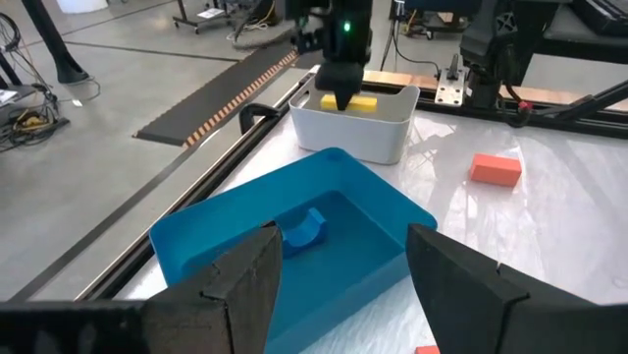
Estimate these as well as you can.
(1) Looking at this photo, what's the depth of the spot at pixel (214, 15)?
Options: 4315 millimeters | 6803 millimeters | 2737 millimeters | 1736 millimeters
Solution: 4315 millimeters
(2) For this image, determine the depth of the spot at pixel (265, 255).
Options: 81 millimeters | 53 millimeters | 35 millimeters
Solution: 81 millimeters
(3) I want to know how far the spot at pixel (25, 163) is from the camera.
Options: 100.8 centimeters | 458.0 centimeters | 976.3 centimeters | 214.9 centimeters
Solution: 214.9 centimeters
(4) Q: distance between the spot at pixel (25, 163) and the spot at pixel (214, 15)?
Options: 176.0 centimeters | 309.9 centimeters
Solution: 309.9 centimeters
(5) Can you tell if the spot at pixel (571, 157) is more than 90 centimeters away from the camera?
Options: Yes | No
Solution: No
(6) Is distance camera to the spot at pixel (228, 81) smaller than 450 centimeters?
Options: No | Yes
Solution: Yes
